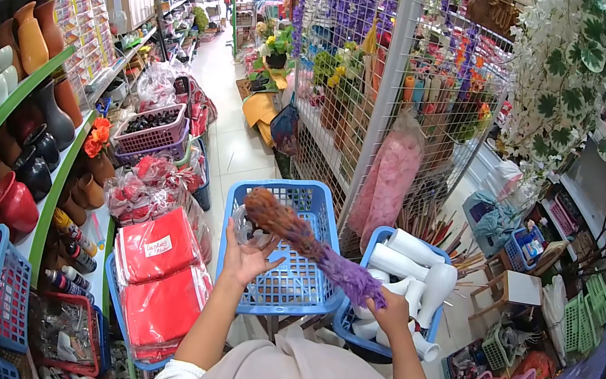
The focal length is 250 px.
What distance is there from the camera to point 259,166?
2084 mm

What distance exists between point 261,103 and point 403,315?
2.066m

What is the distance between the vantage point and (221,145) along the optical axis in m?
2.250

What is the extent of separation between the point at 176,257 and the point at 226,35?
623.1 cm

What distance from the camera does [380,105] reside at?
0.635 meters

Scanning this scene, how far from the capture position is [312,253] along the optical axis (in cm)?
46.2

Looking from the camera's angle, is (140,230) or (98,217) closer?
(140,230)

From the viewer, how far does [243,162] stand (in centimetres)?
213.2

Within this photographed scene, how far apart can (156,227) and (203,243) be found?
2.384ft

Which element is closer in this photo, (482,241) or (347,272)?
(347,272)

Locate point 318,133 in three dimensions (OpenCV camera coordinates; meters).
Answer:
(0.084, -0.289, 1.258)

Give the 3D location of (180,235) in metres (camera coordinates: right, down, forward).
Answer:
(-0.353, 0.140, 0.642)

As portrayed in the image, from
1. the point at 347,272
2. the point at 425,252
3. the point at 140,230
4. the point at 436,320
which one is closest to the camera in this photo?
the point at 347,272

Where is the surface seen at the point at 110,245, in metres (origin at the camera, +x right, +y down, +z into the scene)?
(-0.843, 0.267, 0.815)

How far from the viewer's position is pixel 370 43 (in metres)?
0.617

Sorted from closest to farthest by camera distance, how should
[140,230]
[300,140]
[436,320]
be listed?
[436,320]
[140,230]
[300,140]

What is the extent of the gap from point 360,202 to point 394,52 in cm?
56.3

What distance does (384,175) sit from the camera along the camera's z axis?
0.729m

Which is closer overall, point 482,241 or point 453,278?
point 453,278

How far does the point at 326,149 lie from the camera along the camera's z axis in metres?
1.192

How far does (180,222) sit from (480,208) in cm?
215.4

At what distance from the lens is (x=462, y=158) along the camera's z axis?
109.8 cm

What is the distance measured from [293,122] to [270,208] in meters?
1.176
